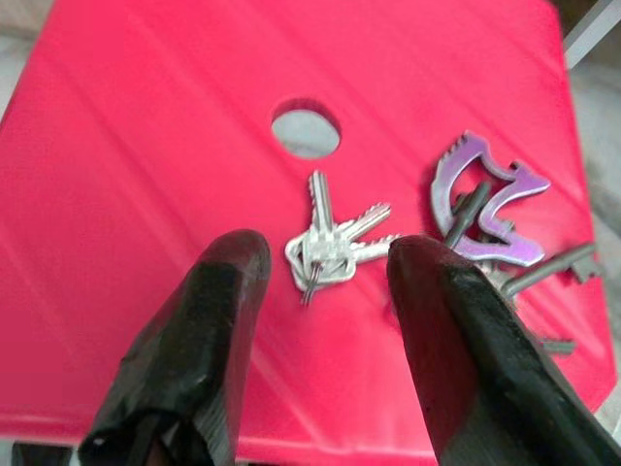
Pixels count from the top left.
> How far is pixel x=64, y=314 from where the picture was taken? No need to be exact.
around 6 in
> Can you tell how far the red stool @ x=147, y=146 is from the camera? No need to be exact.
around 6 in
> Next, the distance between the red stool @ x=147, y=146 and the purple metal carabiner @ x=497, y=196. No need to be exact.
around 6 in
> Tell me if pixel x=441, y=44 is farther away than pixel x=38, y=407. Reply YES or NO.
YES
> Tell me the distance from the camera to the purple metal carabiner @ x=497, y=196. No need to be exact.
around 6 in
